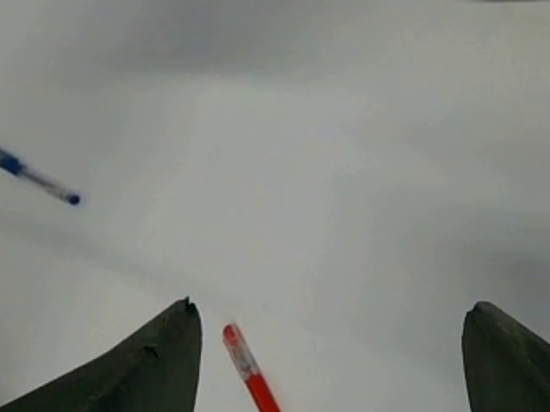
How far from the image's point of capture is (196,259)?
1.500 feet

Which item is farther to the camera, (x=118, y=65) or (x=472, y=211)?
(x=118, y=65)

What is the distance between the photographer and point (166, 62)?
18.87 inches

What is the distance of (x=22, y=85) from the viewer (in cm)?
60.6

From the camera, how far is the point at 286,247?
0.40 metres

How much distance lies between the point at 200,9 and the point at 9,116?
254mm

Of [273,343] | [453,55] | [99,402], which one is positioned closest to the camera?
[99,402]

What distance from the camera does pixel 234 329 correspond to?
0.43m

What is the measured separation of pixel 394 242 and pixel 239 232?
11.5cm

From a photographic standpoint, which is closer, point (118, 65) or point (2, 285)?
point (118, 65)

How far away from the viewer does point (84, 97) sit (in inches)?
21.46

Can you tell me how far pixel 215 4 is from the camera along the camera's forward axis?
17.63 inches

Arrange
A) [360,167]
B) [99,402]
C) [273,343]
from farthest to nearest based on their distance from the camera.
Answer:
[273,343] → [360,167] → [99,402]

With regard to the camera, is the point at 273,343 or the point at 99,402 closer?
the point at 99,402

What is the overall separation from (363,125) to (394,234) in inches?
2.48

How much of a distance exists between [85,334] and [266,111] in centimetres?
24.8

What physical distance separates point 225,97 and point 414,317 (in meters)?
0.19

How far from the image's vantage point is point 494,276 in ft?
1.04

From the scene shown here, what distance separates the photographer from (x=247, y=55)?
1.403 ft

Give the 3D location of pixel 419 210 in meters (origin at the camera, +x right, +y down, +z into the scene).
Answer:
(0.075, 0.002, 0.344)

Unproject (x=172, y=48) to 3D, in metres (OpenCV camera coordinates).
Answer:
(-0.070, -0.109, 0.475)

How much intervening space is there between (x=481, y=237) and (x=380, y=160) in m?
0.07

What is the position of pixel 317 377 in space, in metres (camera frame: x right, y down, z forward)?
(0.025, 0.100, 0.388)
